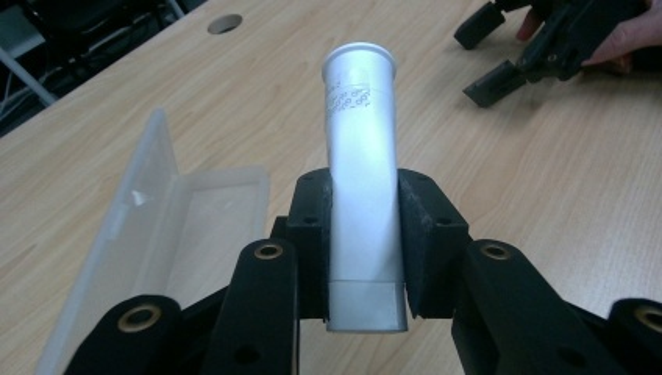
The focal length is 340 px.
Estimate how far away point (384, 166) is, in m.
0.101
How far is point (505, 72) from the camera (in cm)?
24.7
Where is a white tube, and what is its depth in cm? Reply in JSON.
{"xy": [359, 178], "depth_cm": 9.9}
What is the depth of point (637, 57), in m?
0.256
